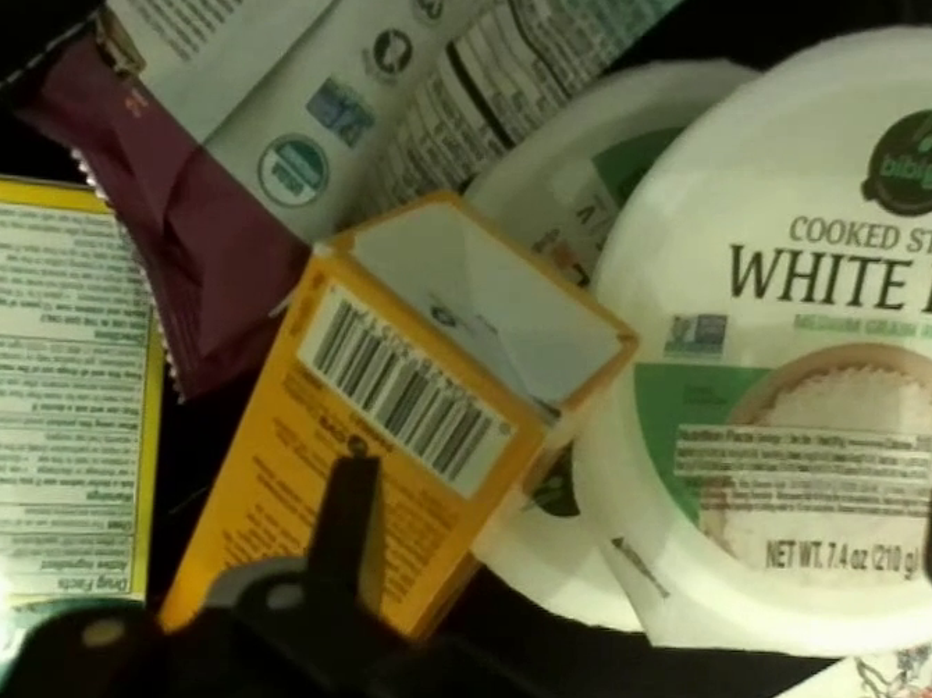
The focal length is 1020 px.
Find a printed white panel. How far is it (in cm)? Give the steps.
Position in the image: (35, 416)
Edge pixels: (27, 592), (59, 209)
Size in pixels = √((59 - 27)² + (592 - 209)²) = 384 px
True size ≈ 8.0 cm
Depth = focal length × true size / size in pixels = 1020 × 8.0 / 384 = 21.2 cm
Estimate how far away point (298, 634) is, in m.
0.107
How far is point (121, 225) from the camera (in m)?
0.203
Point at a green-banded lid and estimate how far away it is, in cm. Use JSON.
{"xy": [881, 274], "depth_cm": 21.4}
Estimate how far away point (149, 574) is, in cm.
23.0
